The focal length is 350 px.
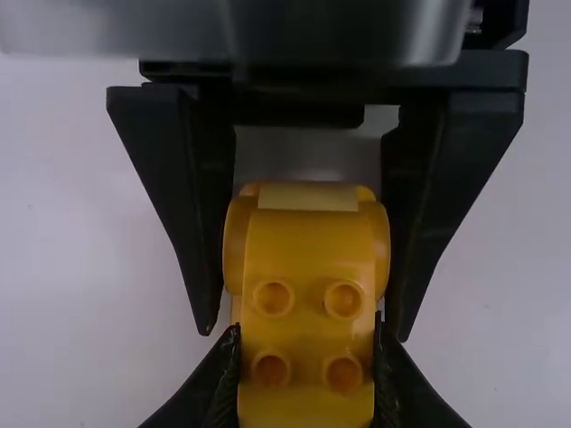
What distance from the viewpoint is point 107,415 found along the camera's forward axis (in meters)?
0.133

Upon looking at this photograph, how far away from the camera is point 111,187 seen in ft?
0.498

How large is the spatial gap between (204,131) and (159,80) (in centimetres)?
1.7

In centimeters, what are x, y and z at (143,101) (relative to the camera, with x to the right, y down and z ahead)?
(-3.4, -2.7, 8.6)

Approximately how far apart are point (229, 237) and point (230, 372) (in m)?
0.036

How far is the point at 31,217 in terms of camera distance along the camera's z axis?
0.491 feet

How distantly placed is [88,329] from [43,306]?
0.021 meters

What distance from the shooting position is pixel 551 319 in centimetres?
13.8

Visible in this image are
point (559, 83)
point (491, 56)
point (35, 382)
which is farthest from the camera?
point (559, 83)

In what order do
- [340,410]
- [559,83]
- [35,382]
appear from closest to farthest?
[340,410], [35,382], [559,83]

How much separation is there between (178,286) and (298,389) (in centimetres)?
7.7

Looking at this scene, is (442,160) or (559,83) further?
(559,83)

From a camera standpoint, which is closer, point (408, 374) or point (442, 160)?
point (408, 374)

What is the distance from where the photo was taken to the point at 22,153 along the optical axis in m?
0.156

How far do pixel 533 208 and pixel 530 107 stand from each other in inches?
1.85

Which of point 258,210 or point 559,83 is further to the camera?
point 559,83

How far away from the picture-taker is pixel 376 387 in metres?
0.075

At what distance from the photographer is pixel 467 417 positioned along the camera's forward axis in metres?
0.131

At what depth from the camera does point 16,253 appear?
146 mm

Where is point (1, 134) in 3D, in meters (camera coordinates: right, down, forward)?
(-0.125, -0.035, 0.157)

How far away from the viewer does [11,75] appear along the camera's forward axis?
0.163 meters

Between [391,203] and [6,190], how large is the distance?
0.523 ft

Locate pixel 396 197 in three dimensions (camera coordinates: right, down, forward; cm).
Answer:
(3.7, -0.6, 11.8)
